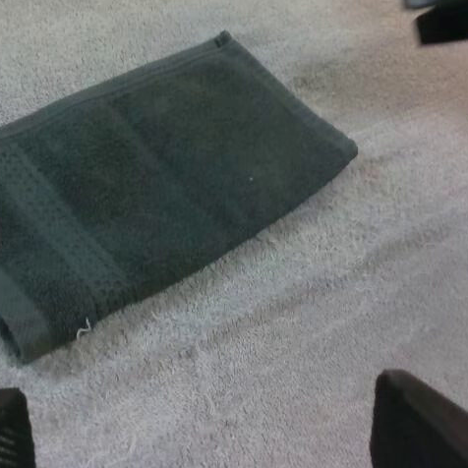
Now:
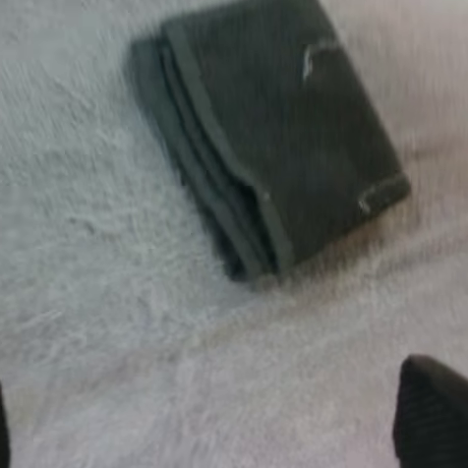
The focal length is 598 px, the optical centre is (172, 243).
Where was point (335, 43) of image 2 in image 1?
[276, 85]
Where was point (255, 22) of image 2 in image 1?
[202, 83]
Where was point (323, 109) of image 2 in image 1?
[276, 135]
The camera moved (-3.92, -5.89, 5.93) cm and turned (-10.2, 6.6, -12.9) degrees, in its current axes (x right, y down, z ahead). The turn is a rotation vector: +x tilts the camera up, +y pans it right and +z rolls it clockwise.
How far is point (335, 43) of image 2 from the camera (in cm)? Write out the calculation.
Match in image 1: (276, 85)
Lens distortion: small
Corrected for the turn = (276, 85) rotated by (10.2, -6.6, 12.9) degrees = (257, -10)
Disparity in x = 257 − 335 = -78 px
Pixels from centre = 257 − 172 = 85 px
Depth = (focal length × move right − pixels from centre × move ahead) / disparity = (598 × (-3.92) − 85 × 5.93) / (-78) = (-2344.16 − 504.05) / (-78) = -2848.21 / (-78) = 36.5 cm
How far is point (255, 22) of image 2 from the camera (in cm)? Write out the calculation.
Match in image 1: (202, 83)
Lens distortion: small
Corrected for the turn = (202, 83) rotated by (10.2, -6.6, 12.9) degrees = (183, -33)
Disparity in x = 183 − 255 = -72 px
Pixels from centre = 183 − 172 = 11 px
Depth = (focal length × move right − pixels from centre × move ahead) / disparity = (598 × (-3.92) − 11 × 5.93) / (-72) = (-2344.16 − 65.23) / (-72) = -2409.39 / (-72) = 33.5 cm
